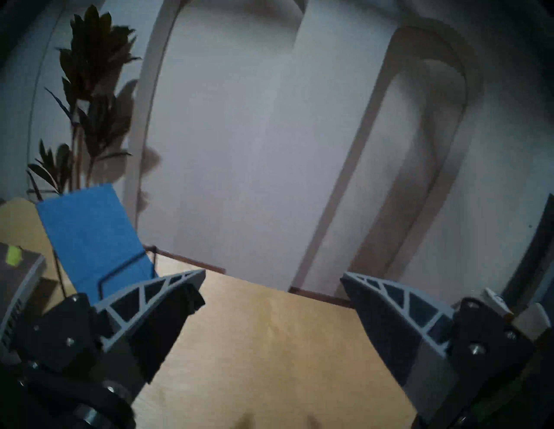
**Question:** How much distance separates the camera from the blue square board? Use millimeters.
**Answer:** 296 mm.

